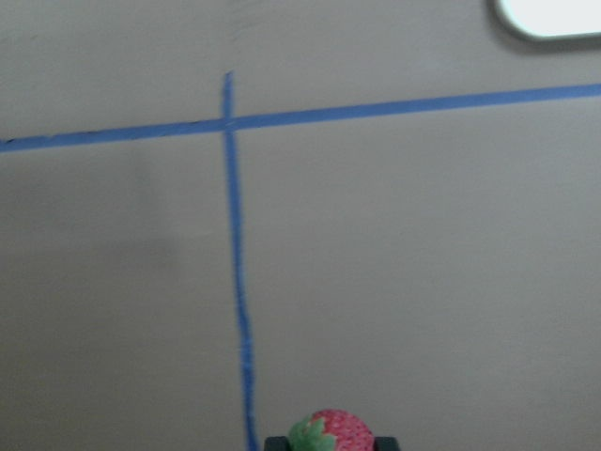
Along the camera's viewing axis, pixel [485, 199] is 335mm out.
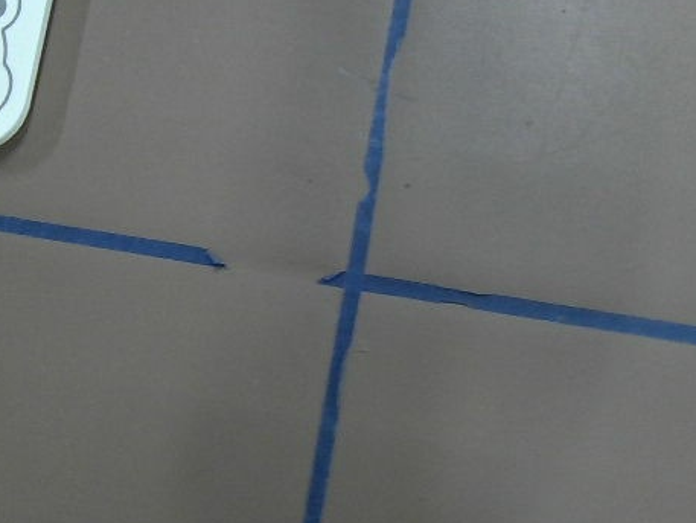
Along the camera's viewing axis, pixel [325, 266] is 393mm out.
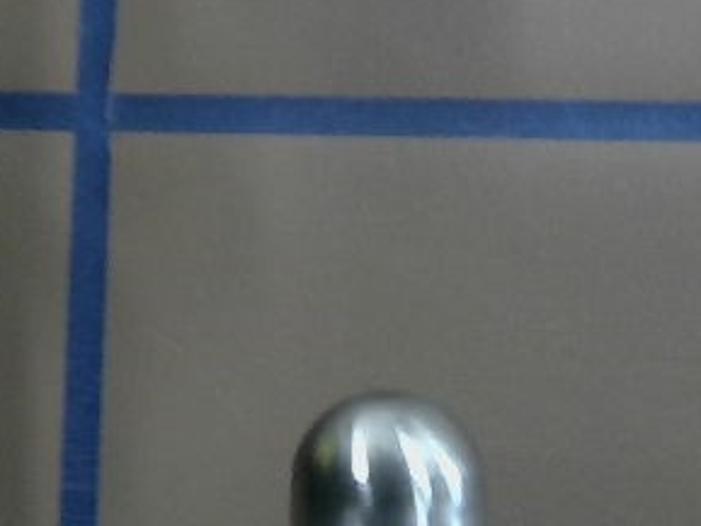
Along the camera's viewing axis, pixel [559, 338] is 278mm out.
